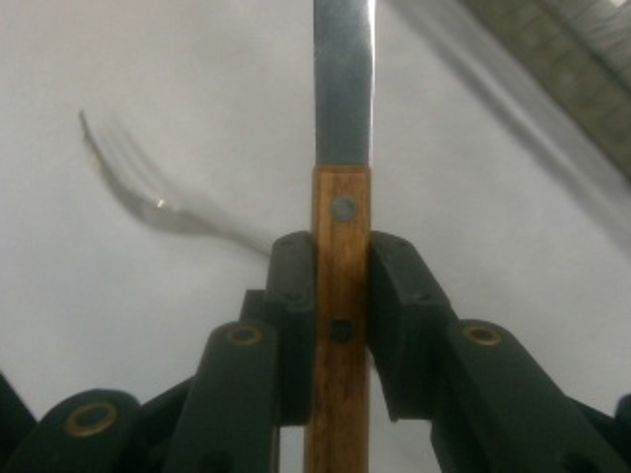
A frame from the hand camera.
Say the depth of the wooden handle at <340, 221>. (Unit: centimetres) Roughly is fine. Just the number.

8

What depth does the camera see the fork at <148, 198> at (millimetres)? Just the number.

169

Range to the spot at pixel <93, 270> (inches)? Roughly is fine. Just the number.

6

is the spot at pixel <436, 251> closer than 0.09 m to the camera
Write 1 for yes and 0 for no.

0

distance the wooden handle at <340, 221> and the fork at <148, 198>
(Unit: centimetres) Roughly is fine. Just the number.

11

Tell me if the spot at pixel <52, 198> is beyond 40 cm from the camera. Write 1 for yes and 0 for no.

0

